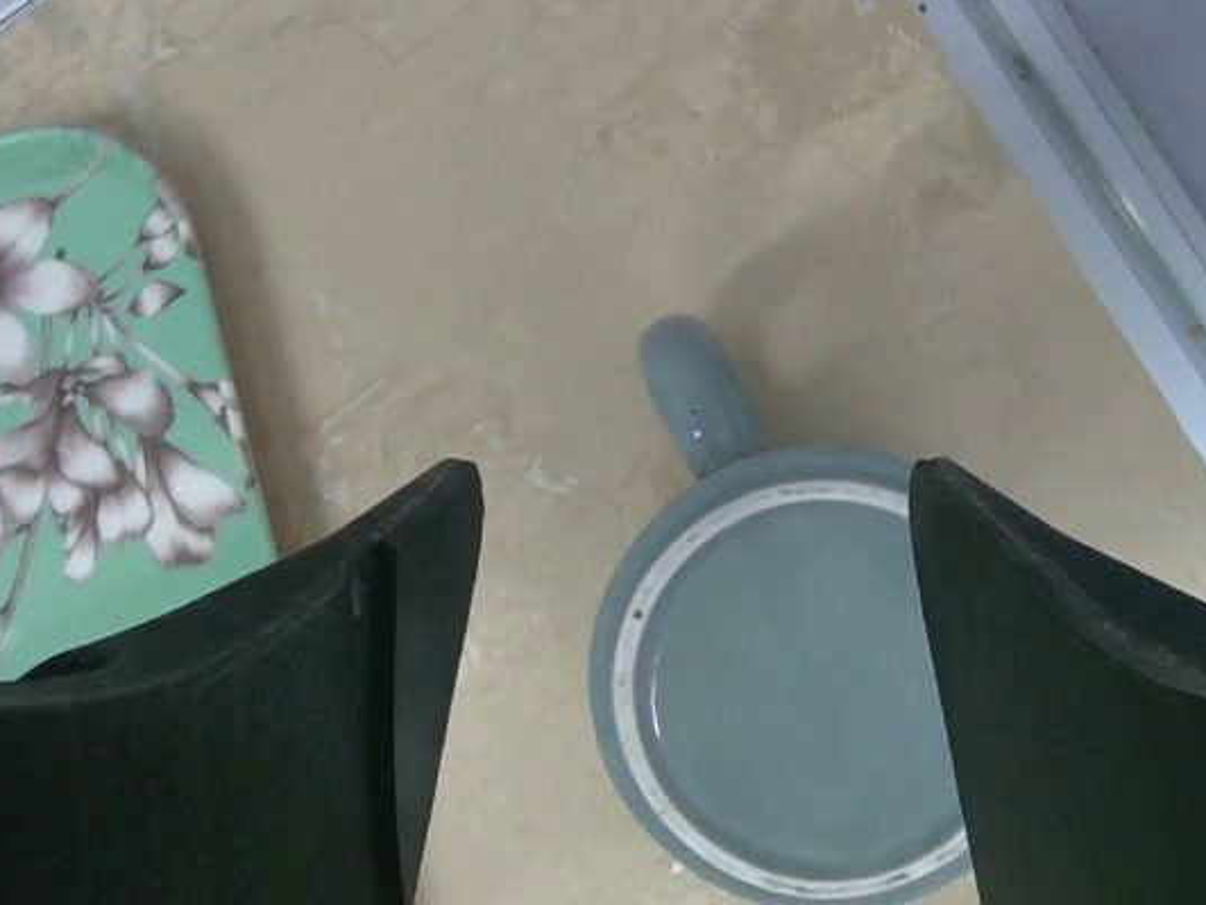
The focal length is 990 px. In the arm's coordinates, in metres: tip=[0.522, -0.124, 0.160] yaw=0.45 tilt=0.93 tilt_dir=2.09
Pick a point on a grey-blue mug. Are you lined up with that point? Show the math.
Grey-blue mug: pixel (787, 688)
Spot straight below the gripper: (723, 455)
Offset right in the picture ≈ 0.014 m
Offset up in the picture ≈ -0.050 m
Picture right, in the arm's axes = (cos(yaw), sin(yaw)) = (cos(0.45), sin(0.45)) = (0.900, 0.435)
Picture up, in the arm's axes = (-sin(yaw), cos(yaw)) = (-0.435, 0.900)
Move = offset right * picture right + offset up * picture up = 0.014 * (0.900, 0.435) + (-0.050) * (-0.435, 0.900) = (0.034, -0.039) m
New position = tip + move = (0.522, -0.124) + (0.034, -0.039) = (0.556, -0.163) m
Length of the move = sqrt(0.034^2 + (-0.039)^2) = 0.052 m
Lined up (within 0.02 m)? 0.052 >= 0.02, so no
